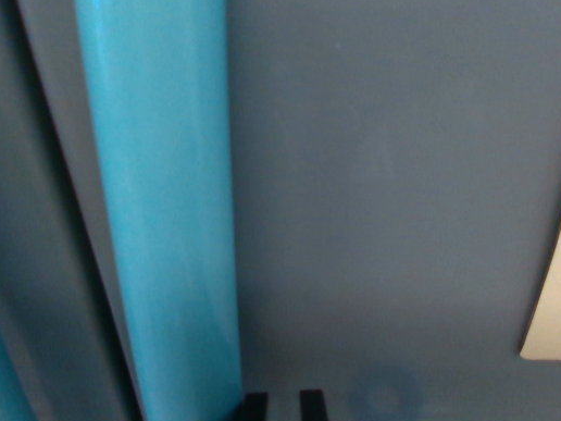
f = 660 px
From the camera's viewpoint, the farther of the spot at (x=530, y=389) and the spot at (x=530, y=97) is the spot at (x=530, y=389).
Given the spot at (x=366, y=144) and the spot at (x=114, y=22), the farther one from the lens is the spot at (x=366, y=144).
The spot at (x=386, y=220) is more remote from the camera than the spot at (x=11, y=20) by 0.027 m.
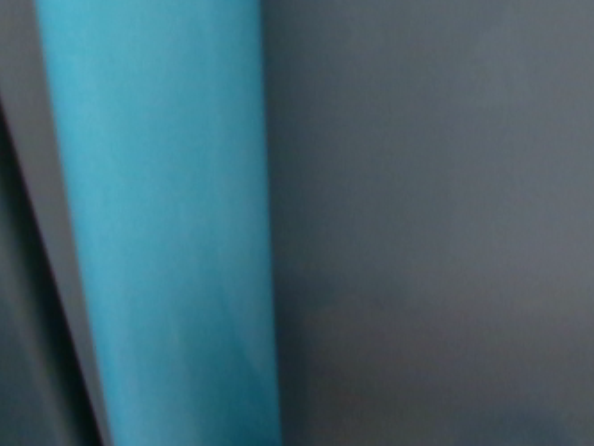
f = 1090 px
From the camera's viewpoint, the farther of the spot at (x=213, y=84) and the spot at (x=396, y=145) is the spot at (x=396, y=145).
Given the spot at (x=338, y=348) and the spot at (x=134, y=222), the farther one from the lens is the spot at (x=338, y=348).
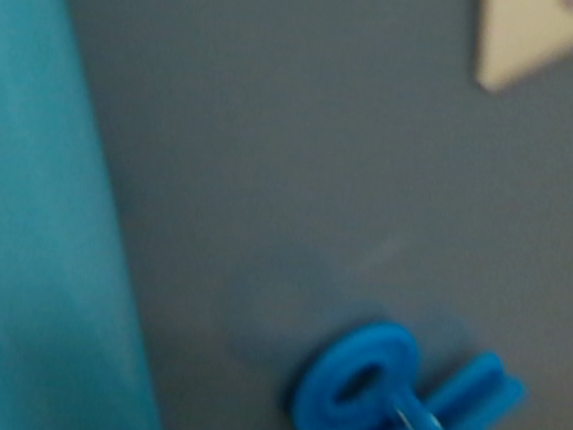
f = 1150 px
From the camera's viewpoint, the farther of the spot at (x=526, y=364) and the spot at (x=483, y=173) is the spot at (x=526, y=364).
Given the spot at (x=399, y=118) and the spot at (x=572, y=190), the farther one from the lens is the spot at (x=572, y=190).
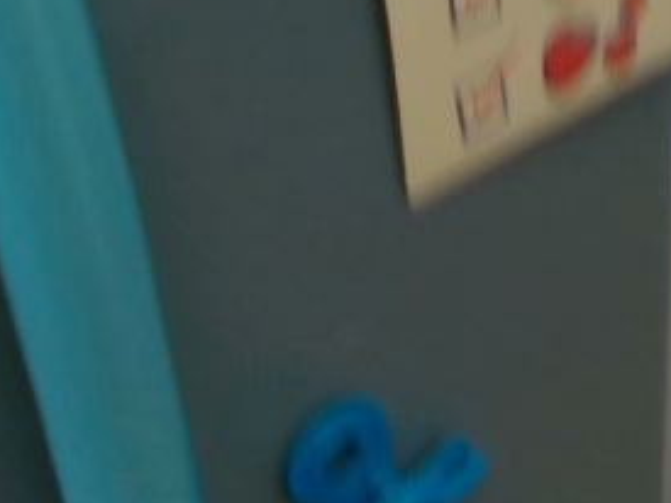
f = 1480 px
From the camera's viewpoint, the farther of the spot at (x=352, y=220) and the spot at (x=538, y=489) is the spot at (x=538, y=489).
